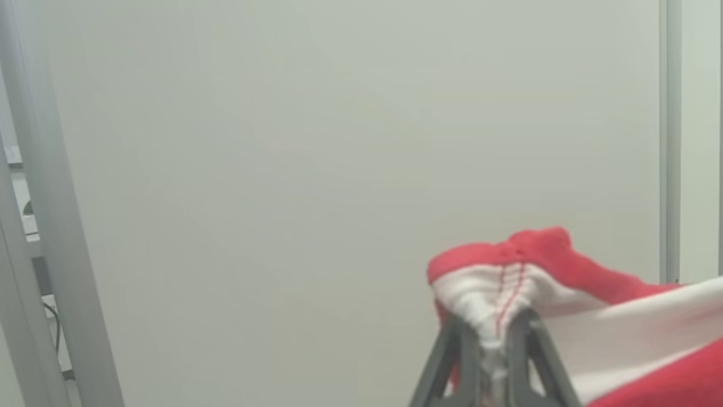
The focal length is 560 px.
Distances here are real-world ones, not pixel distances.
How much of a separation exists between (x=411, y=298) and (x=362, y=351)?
9.6 centimetres

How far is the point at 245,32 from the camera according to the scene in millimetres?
651

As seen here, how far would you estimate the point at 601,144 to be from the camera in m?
0.949

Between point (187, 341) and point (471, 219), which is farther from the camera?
point (471, 219)

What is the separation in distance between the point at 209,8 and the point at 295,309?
32.5cm

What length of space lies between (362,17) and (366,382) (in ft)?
1.478

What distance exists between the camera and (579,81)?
916mm

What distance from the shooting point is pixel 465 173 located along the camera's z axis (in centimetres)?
80.1

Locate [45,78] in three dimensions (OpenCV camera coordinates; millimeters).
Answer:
(-261, -102, 562)

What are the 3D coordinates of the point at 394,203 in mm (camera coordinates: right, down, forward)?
(42, 1, 744)

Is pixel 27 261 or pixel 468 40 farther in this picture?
pixel 468 40

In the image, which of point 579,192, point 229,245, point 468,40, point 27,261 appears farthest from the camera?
point 579,192

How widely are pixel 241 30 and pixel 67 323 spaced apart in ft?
1.086

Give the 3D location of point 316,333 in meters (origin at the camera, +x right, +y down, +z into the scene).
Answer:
(-0.054, 0.158, 0.696)

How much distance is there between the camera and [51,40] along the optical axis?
565mm

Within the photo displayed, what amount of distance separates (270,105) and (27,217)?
247mm

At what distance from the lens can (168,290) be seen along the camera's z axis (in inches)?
24.31

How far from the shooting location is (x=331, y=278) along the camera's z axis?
0.704 metres

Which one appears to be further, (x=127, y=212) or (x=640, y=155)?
(x=640, y=155)

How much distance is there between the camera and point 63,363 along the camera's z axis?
57.4 centimetres

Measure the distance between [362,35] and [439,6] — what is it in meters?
0.130

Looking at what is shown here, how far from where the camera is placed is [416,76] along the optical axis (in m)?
0.760

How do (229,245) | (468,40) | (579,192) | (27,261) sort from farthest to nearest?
1. (579,192)
2. (468,40)
3. (229,245)
4. (27,261)
